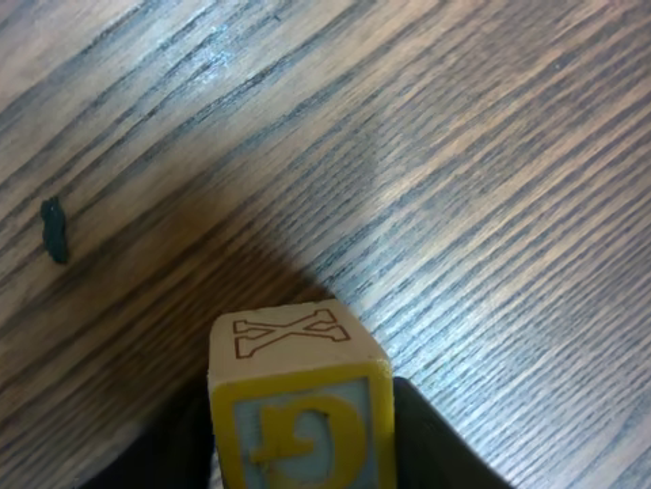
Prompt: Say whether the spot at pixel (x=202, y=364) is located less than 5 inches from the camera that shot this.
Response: Yes.

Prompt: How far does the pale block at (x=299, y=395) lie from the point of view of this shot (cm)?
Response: Approx. 7.0 centimetres.

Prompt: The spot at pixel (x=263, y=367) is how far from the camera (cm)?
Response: Approx. 7.1 centimetres.

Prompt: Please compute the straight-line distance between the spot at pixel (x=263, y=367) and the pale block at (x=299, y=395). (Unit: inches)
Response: Approx. 0.3 inches.

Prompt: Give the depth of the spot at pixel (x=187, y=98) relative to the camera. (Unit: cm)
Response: Approx. 8.5 centimetres.

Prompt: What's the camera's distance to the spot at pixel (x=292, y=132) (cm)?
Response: Approx. 9.1 centimetres.

